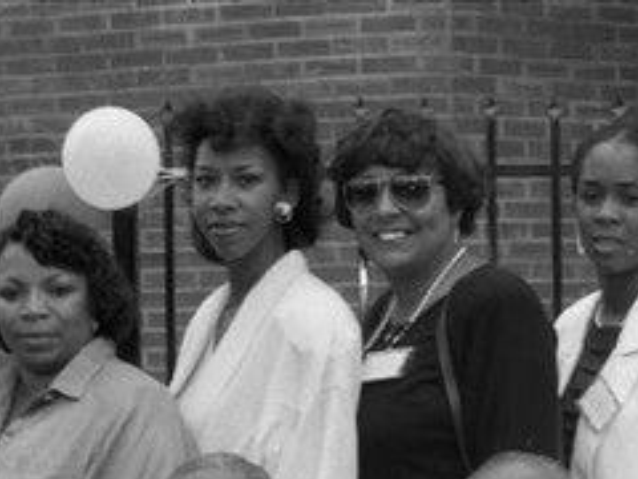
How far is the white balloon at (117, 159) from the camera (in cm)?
462.5
